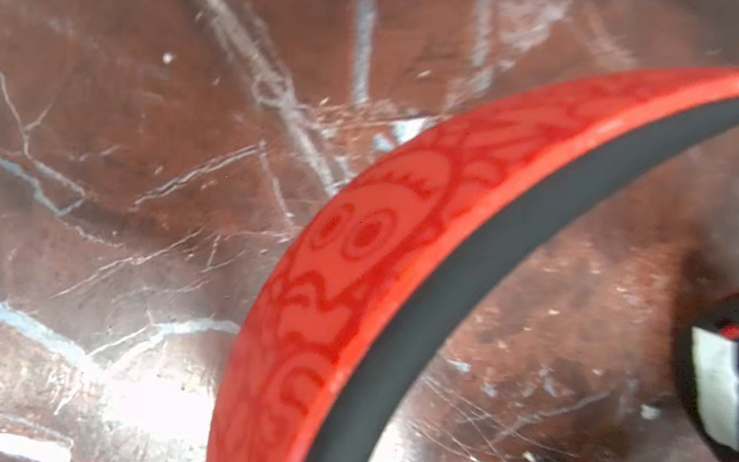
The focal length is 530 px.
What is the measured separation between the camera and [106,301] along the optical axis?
5.11 inches

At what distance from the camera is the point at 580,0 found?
0.509 ft

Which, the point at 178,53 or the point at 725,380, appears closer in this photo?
the point at 178,53

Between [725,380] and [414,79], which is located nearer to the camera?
[414,79]

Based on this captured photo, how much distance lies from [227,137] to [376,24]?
0.146 feet

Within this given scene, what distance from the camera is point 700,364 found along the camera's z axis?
0.184 m

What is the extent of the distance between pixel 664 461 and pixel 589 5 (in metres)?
0.146

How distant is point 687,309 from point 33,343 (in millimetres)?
197

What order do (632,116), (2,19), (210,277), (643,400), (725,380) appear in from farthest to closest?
(643,400) → (725,380) → (210,277) → (2,19) → (632,116)

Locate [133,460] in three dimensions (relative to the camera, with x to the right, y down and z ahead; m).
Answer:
(-0.070, 0.064, 0.143)

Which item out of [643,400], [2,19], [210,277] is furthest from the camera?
[643,400]

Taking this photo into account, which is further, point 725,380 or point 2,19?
point 725,380

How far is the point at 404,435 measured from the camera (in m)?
0.172

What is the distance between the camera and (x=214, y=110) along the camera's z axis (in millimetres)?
129

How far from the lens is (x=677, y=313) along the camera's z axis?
192 millimetres

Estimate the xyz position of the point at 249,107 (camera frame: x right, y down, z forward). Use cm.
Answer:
(-3.1, -2.9, 13.2)

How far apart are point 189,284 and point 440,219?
8.9 centimetres

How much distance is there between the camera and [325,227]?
8.3 cm

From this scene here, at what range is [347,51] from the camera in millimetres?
137

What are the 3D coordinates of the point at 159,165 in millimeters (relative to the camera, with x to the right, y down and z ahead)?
(-53, -16, 127)

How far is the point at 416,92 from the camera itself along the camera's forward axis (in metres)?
0.146

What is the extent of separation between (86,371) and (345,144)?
9.1 centimetres
